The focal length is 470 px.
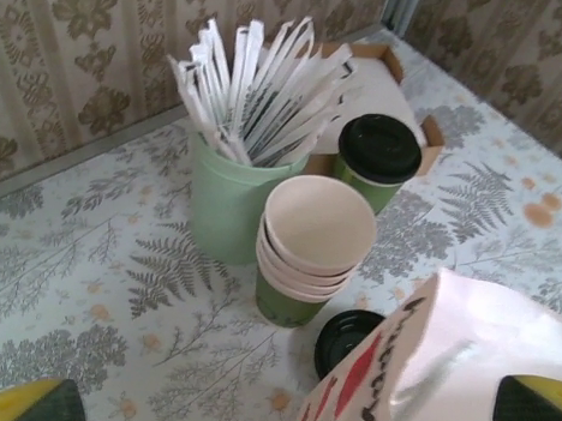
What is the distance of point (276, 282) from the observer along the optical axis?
37.9 centimetres

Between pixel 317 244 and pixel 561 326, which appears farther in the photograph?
pixel 317 244

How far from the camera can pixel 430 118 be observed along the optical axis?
2.043 ft

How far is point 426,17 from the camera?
2.778 ft

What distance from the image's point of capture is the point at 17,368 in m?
0.404

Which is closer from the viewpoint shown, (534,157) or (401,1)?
(534,157)

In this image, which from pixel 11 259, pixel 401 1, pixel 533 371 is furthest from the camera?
pixel 401 1

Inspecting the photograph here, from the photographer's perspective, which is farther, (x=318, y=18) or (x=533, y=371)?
(x=318, y=18)

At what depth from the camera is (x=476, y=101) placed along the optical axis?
0.756 m

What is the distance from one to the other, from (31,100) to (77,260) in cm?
17.9

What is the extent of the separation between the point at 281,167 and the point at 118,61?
10.87 inches

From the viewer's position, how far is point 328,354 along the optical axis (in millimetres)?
437

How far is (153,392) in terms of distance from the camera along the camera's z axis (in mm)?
413

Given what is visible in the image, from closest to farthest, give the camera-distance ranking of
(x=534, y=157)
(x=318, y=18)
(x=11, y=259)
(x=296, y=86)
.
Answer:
(x=296, y=86) → (x=11, y=259) → (x=534, y=157) → (x=318, y=18)

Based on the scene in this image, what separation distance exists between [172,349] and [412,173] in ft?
0.964

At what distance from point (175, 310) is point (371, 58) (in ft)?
1.564

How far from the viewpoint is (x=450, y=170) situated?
2.132 ft

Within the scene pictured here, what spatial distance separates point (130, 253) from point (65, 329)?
9.8 centimetres

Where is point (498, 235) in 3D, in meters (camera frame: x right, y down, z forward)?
(0.278, 0.032, 0.595)

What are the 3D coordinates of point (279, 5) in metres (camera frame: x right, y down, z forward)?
(-0.003, -0.286, 0.662)

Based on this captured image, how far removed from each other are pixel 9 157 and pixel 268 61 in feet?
1.056

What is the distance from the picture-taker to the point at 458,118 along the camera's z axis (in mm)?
722

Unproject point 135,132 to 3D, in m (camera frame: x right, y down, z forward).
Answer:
(-0.185, -0.099, 0.594)
